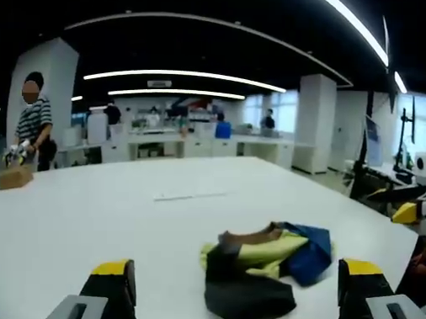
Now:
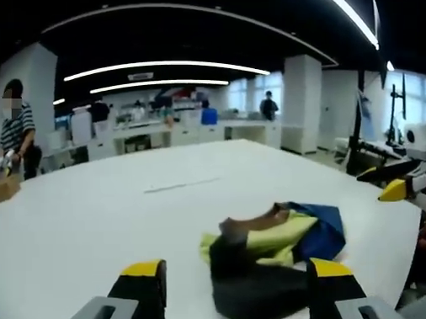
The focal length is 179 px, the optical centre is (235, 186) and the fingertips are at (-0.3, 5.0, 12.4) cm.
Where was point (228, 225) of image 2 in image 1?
[226, 238]
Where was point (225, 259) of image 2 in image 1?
[219, 267]
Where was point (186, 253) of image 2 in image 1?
[185, 258]
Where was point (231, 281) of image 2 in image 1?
[223, 286]
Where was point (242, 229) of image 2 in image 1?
[237, 242]
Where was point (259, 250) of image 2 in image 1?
[250, 261]
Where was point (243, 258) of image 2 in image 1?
[235, 267]
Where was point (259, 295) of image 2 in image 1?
[248, 300]
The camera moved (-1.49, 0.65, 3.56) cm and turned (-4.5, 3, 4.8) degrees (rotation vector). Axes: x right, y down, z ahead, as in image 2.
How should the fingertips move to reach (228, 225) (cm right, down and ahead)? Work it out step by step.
In image 1: (226, 238)
Lens distortion: small
With the camera's turn undone = (226, 238) rotated by (4.5, -3, -4.8) degrees = (221, 224)
Parallax in x = 221 - 228 = -7 px, too small to triangulate
Estimated depth ~ 25.9 cm
Right of the camera ~ -1.0 cm
Down from the camera ~ 5.8 cm
Offset = (right, down, depth) - fingertips = (-1.0, 5.8, 25.9) - (-0.3, 5.0, 12.4) = (-0.7, 0.8, 13.5) cm
Would the fingertips close on that exact spot? no
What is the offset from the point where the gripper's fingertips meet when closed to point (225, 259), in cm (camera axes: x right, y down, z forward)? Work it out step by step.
In image 1: (219, 267)
Lens distortion: small
With the camera's turn undone = (219, 267) rotated by (4.5, -3, -4.8) degrees = (216, 252)
Parallax in x = 216 - 225 = -9 px, too small to triangulate
Estimated depth ~ 20.6 cm
Right of the camera ~ -1.2 cm
Down from the camera ~ 9.0 cm
Offset = (right, down, depth) - fingertips = (-1.2, 9.0, 20.6) - (-0.3, 5.0, 12.4) = (-0.9, 4.0, 8.2) cm
Would the fingertips close on that exact spot? no
